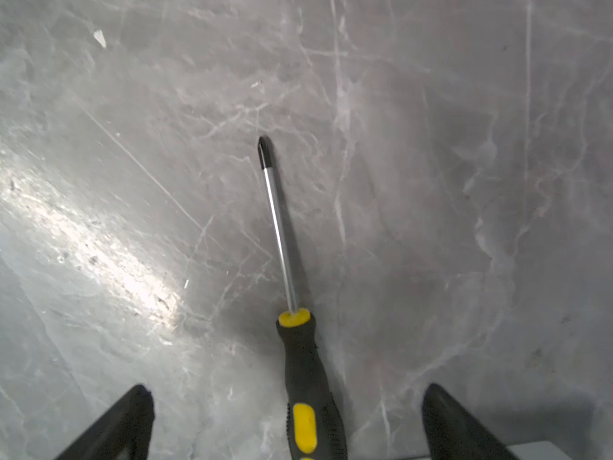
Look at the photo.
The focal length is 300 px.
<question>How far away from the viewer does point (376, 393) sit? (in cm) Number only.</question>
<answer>16.0</answer>
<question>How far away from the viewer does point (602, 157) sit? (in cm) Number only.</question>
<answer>16.6</answer>
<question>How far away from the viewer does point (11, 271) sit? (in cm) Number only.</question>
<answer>11.8</answer>
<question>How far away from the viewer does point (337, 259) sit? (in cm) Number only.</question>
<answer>14.5</answer>
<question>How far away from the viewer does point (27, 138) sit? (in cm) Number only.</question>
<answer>11.2</answer>
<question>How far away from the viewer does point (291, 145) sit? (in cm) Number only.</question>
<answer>13.4</answer>
